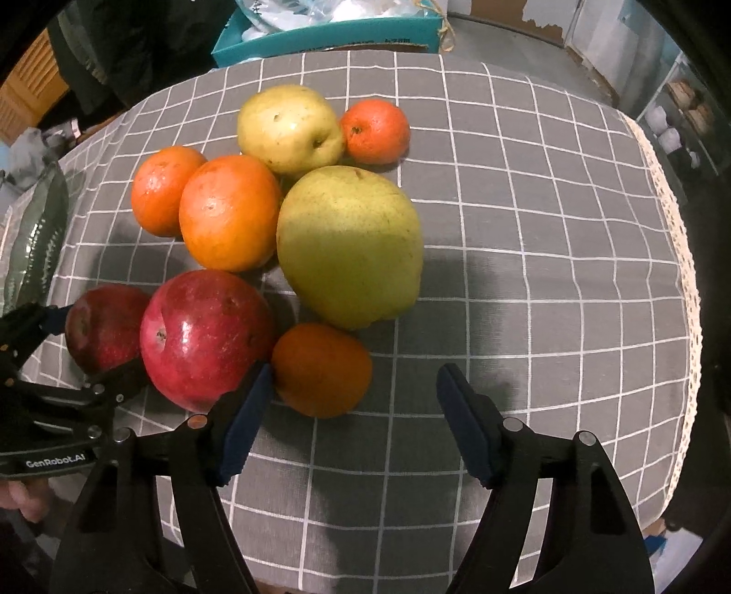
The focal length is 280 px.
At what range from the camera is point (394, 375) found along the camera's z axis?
144mm

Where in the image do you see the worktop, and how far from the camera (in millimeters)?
(526, 229), 156 millimeters

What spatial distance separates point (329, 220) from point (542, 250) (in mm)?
139

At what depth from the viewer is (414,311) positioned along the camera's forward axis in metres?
0.15

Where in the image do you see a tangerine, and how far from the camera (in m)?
(374, 130), 0.140 m

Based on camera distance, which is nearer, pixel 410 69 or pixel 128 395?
pixel 128 395

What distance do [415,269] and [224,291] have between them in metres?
0.08

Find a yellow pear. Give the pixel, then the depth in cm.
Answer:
(289, 128), 12.3 cm

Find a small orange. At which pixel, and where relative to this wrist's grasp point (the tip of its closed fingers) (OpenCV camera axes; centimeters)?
(322, 369), offset (-1.4, -0.7, -2.0)

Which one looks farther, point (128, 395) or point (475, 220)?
point (475, 220)

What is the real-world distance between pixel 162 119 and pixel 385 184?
0.882 ft

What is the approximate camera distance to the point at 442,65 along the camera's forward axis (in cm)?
17.1

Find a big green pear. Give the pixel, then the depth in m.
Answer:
(349,244), 0.106 m

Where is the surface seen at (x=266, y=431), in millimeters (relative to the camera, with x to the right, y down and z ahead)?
(-48, 74, 136)

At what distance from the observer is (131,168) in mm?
188

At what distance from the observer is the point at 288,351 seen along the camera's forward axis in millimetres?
113

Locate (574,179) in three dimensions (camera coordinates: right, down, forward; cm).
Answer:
(17.2, -9.1, 15.5)

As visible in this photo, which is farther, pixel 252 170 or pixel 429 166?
pixel 429 166

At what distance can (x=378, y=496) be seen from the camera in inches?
4.67

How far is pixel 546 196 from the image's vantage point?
0.519 ft

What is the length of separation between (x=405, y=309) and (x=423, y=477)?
3.55 inches

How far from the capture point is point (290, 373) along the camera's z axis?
0.11 m
